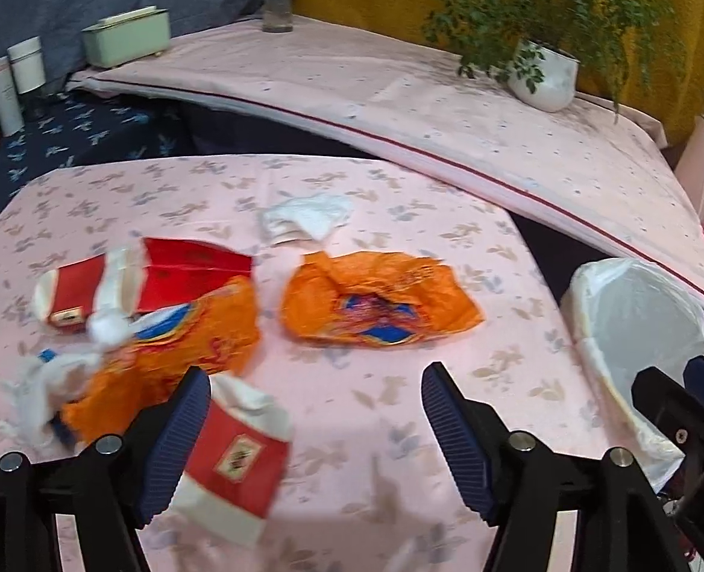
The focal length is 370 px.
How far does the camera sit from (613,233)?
0.377m

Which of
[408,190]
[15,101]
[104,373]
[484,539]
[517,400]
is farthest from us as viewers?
[15,101]

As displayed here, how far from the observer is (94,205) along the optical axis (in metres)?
0.351

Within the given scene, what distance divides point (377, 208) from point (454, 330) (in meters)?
0.170

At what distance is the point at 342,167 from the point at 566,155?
0.381m

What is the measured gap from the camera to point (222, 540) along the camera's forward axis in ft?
0.554

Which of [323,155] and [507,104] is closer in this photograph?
[323,155]

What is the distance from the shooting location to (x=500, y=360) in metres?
0.277

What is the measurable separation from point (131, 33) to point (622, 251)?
0.980 m

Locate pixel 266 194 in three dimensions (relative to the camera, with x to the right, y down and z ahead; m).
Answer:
(-0.091, -0.098, 0.382)

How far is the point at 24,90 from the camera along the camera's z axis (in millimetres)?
501

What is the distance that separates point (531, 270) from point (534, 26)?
0.630 meters

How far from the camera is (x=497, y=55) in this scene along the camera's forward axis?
0.586 metres

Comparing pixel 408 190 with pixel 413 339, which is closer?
pixel 413 339

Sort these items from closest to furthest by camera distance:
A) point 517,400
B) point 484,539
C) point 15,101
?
point 484,539, point 517,400, point 15,101

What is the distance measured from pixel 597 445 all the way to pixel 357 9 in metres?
1.212

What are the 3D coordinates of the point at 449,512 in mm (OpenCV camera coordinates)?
(64, 142, 197)

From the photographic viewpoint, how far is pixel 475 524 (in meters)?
0.191

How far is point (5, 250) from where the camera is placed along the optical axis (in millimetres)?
290

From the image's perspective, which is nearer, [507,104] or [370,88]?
[370,88]

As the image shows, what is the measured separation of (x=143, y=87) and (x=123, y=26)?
7.82 inches

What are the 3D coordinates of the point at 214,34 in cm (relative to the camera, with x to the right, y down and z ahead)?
(-36.6, -70.4, 80.8)

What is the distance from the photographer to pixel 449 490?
0.678ft
